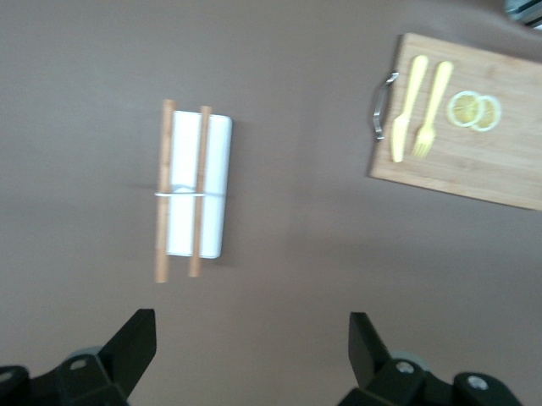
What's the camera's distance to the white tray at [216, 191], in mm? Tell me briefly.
I'd estimate 544 mm.
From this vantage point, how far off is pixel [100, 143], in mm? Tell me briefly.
534 mm or so.
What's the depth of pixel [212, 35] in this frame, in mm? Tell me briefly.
Estimated at 522 mm.
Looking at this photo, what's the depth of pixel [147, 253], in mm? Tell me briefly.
566 mm from the camera.
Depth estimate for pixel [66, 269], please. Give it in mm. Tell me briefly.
560 mm from the camera.
